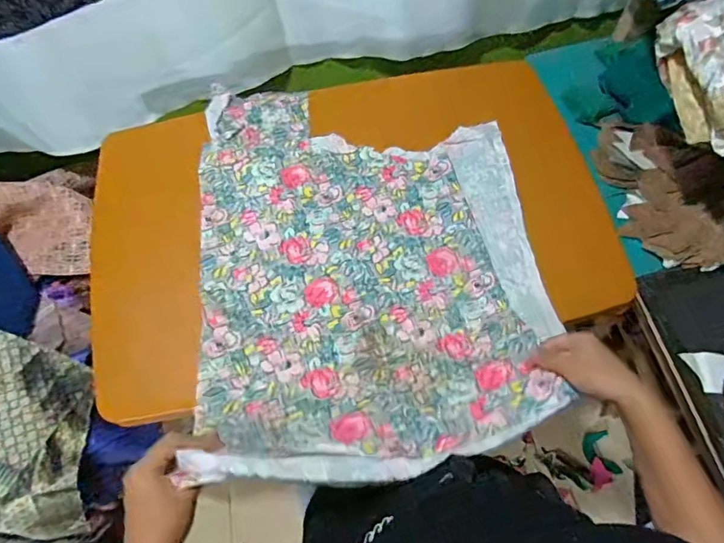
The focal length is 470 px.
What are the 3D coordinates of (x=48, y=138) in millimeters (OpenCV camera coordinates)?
(-553, -237, 876)

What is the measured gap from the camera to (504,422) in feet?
1.584

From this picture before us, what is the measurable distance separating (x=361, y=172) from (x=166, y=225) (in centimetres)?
31.2

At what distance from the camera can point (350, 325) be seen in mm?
626

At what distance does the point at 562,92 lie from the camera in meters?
0.897

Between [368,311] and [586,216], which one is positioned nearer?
[368,311]

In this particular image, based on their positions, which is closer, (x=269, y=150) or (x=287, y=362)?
(x=287, y=362)

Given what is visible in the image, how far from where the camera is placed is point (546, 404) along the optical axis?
0.471 meters

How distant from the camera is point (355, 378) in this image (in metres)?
0.584

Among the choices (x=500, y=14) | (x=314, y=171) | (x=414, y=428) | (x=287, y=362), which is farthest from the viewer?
(x=500, y=14)

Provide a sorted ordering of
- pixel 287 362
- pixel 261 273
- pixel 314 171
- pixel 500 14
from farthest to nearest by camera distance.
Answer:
pixel 500 14 → pixel 314 171 → pixel 261 273 → pixel 287 362

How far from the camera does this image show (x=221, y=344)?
600 mm

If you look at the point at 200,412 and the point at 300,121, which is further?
the point at 300,121

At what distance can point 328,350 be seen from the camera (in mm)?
607

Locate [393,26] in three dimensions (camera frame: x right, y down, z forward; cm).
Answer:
(6.0, -45.4, 86.9)

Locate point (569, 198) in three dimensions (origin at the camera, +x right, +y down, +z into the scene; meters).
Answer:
(0.336, -0.119, 0.741)

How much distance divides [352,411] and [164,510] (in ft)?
0.688

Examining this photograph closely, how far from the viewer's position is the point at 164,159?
0.774 meters

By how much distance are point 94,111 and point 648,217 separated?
1.004 meters

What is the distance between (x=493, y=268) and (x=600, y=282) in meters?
0.187

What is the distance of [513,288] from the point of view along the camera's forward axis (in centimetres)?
64.3

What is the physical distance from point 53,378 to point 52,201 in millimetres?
334

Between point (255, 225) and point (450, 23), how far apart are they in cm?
55.0
